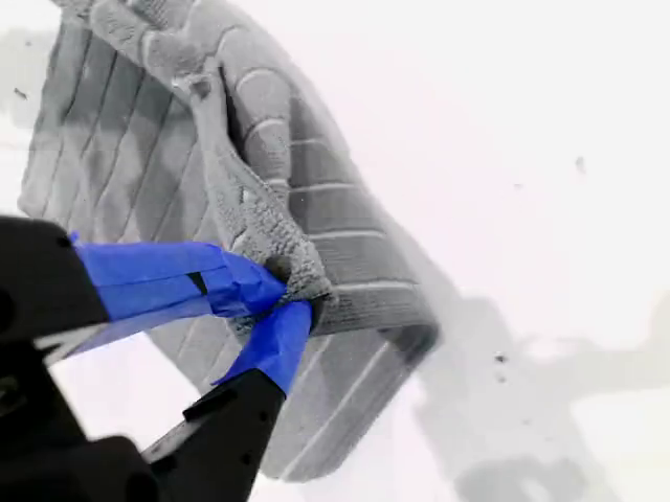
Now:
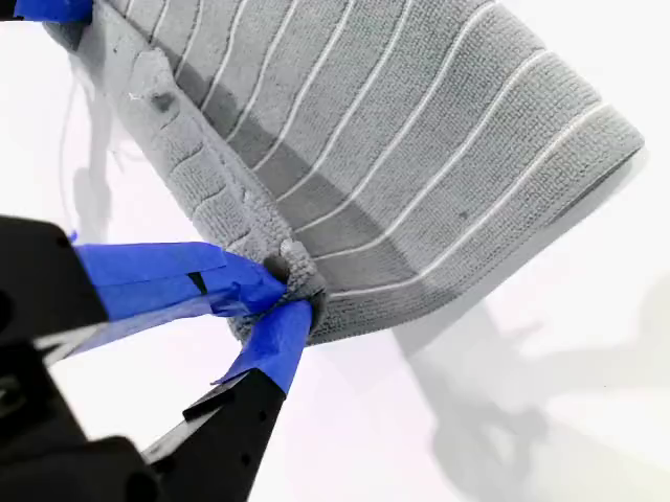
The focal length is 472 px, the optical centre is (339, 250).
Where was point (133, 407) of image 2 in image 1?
out of view
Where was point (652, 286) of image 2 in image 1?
out of view
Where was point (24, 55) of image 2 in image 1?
out of view
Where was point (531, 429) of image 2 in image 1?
out of view
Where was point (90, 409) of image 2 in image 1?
out of view
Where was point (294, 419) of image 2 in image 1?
out of view
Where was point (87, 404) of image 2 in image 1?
out of view
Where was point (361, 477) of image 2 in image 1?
out of view
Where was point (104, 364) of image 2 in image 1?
out of view
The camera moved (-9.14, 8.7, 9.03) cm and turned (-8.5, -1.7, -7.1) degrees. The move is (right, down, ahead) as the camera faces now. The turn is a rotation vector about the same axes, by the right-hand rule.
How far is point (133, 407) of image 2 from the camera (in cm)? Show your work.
In image 1: out of view, so can't triangulate
Depth by eye: about 30.4 cm
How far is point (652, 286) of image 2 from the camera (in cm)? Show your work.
In image 1: out of view, so can't triangulate
Depth by eye: about 14.9 cm
